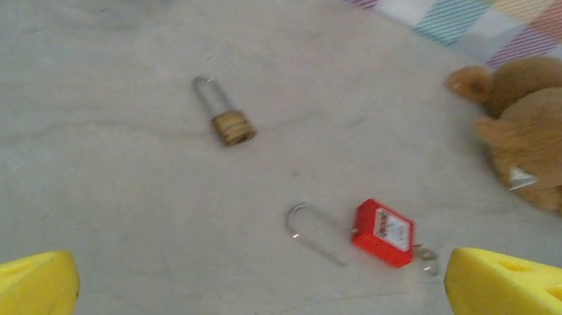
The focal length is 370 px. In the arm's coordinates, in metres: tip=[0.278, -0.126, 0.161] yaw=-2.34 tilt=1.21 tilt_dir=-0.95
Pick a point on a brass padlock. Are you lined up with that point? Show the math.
Brass padlock: at (232, 128)
Where the gripper would land if it went straight down: below the image
Offset right in the image ≈ 0.039 m
Offset up in the image ≈ 0.166 m
Image right, in the arm's axes = (cos(yaw), sin(yaw)) = (cos(-2.34), sin(-2.34)) = (-0.696, -0.718)
Image up, in the arm's axes = (-sin(yaw), cos(yaw)) = (0.718, -0.696)
Move = offset right × image right + offset up × image up = 0.039 × (-0.696, -0.718) + 0.166 × (0.718, -0.696) = (0.092, -0.144) m
Goal = tip + move = (0.278, -0.126) + (0.092, -0.144) = (0.370, -0.270) m
Length of the move = √(0.092² + (-0.144)²) = 0.171 m
Lined up (within 0.02 m)? 0.171 ≥ 0.02, so no
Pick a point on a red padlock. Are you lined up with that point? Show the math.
Red padlock: at (384, 231)
Where the gripper would land if it went straight down: below the image
Offset right in the image ≈ 0.167 m
Offset up in the image ≈ 0.095 m
Image right, in the arm's axes = (cos(yaw), sin(yaw)) = (cos(-2.34), sin(-2.34)) = (-0.696, -0.718)
Image up, in the arm's axes = (-sin(yaw), cos(yaw)) = (0.718, -0.696)
Move = offset right × image right + offset up × image up = 0.167 × (-0.696, -0.718) + 0.095 × (0.718, -0.696) = (-0.048, -0.186) m
Goal = tip + move = (0.278, -0.126) + (-0.048, -0.186) = (0.230, -0.312) m
Length of the move = √((-0.048)² + (-0.186)²) = 0.192 m
Lined up (within 0.02 m)? 0.192 ≥ 0.02, so no
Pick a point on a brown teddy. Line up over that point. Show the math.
Brown teddy: at (520, 126)
Where the gripper would land if it went straight down: below the image
Offset right in the image ≈ 0.356 m
Offset up in the image ≈ 0.233 m
Image right, in the arm's axes = (cos(yaw), sin(yaw)) = (cos(-2.34), sin(-2.34)) = (-0.696, -0.718)
Image up, in the arm's axes = (-sin(yaw), cos(yaw)) = (0.718, -0.696)
Move = offset right × image right + offset up × image up = 0.356 × (-0.696, -0.718) + 0.233 × (0.718, -0.696) = (-0.080, -0.418) m
Goal = tip + move = (0.278, -0.126) + (-0.080, -0.418) = (0.198, -0.544) m
Length of the move = √((-0.080)² + (-0.418)²) = 0.426 m
Lined up already (within 0.02 m)? 0.426 ≥ 0.02, so no
